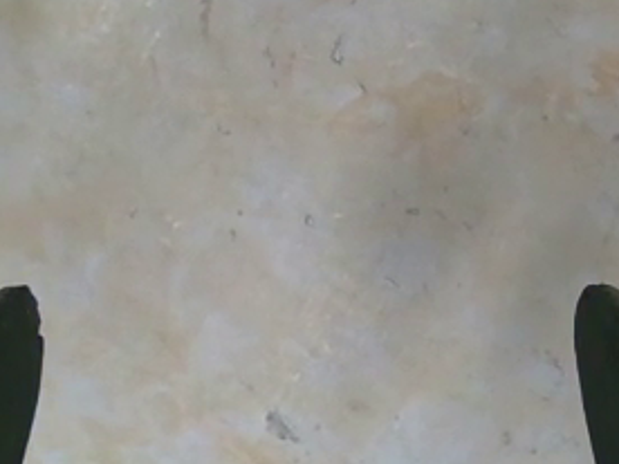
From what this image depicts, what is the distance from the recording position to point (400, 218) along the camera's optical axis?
0.262m

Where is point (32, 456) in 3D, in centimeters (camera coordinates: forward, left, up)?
(30.1, 8.4, -6.8)

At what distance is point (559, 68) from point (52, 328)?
0.165 metres

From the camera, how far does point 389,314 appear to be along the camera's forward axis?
26.6 cm

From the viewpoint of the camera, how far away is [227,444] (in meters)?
0.284

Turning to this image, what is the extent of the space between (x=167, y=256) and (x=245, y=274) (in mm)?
24

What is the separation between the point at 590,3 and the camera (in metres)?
0.241

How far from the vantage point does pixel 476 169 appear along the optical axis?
0.254m

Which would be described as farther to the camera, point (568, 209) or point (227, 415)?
point (227, 415)

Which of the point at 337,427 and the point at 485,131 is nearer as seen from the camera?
the point at 485,131

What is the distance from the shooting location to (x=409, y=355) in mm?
266

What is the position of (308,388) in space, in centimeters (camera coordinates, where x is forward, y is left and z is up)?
(27.5, 0.0, -4.4)

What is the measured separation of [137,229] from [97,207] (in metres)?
0.014

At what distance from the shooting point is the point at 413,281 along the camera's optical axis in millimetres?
263

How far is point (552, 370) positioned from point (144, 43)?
0.144 meters

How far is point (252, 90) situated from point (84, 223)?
2.55 inches

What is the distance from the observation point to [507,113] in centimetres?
25.0

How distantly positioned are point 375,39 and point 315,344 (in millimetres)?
86

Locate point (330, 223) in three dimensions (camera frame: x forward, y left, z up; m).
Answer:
(0.267, -0.006, 0.003)

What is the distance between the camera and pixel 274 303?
27.4 cm
